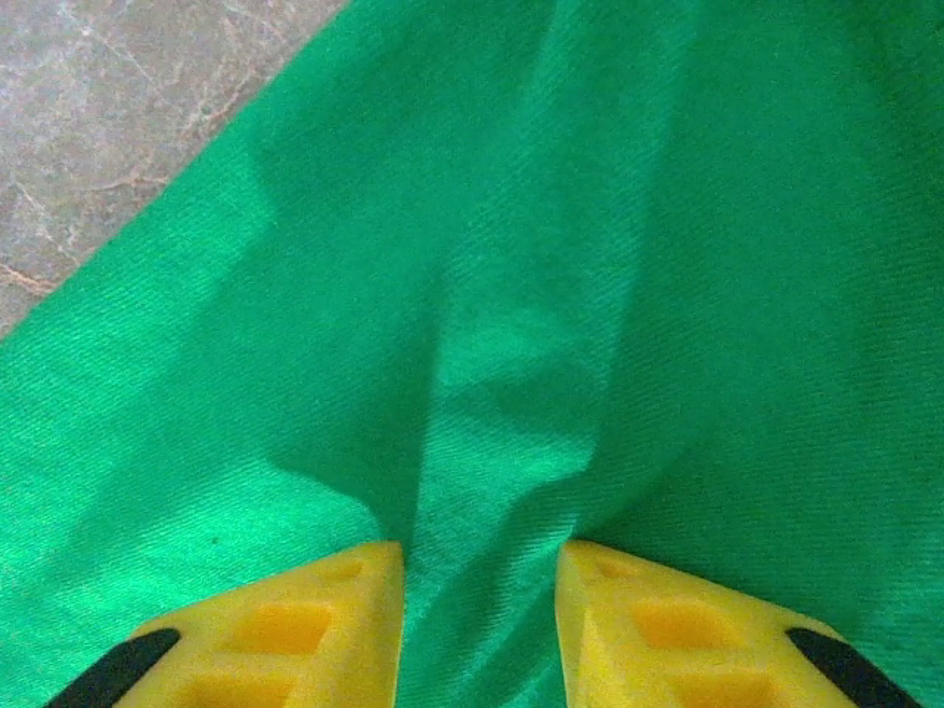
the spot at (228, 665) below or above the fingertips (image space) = below
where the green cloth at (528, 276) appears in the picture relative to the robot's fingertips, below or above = above
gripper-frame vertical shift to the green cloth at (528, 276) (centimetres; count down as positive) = -5
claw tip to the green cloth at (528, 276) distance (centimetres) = 5
